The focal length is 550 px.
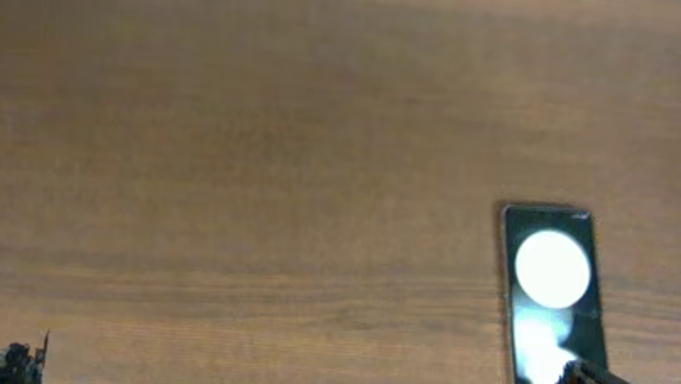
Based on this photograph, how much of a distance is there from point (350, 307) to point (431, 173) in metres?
0.124

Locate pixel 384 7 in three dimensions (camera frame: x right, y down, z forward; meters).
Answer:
(0.037, -0.160, 0.481)

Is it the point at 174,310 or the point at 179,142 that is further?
the point at 179,142

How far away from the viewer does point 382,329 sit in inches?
15.74

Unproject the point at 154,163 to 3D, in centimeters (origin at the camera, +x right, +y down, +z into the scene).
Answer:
(-14.3, -2.2, 41.4)

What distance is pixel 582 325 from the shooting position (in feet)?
1.358

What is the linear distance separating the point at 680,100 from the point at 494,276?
0.781ft

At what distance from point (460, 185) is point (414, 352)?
13.5cm

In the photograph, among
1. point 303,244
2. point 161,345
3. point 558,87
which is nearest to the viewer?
point 161,345

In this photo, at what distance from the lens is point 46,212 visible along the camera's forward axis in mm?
392

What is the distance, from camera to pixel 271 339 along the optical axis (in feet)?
1.272

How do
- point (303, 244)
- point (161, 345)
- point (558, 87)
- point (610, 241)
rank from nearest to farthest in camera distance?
point (161, 345)
point (303, 244)
point (610, 241)
point (558, 87)

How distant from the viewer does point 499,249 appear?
429 mm

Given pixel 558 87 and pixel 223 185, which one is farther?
pixel 558 87

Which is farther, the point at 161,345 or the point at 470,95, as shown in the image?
the point at 470,95

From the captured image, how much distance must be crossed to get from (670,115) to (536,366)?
25.1 cm

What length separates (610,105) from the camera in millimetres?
480

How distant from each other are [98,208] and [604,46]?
0.447 metres

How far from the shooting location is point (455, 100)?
18.21 inches

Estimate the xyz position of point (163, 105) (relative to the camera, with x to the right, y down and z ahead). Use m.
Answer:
(-0.142, -0.069, 0.429)

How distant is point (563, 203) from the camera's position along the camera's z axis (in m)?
0.447

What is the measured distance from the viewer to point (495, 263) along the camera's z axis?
1.397 feet

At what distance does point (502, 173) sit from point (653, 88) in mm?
165
